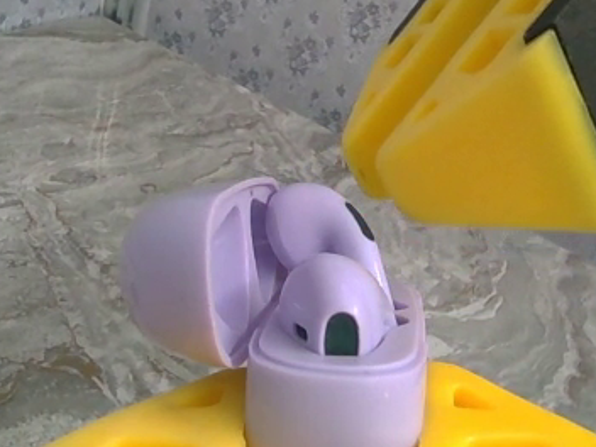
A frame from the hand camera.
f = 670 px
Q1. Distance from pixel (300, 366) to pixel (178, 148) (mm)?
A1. 512

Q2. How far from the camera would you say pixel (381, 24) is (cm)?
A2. 69.0

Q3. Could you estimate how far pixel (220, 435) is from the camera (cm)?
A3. 7.2

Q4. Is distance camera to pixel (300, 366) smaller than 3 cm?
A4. No

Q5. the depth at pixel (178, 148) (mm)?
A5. 562

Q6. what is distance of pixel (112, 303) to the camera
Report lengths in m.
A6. 0.396

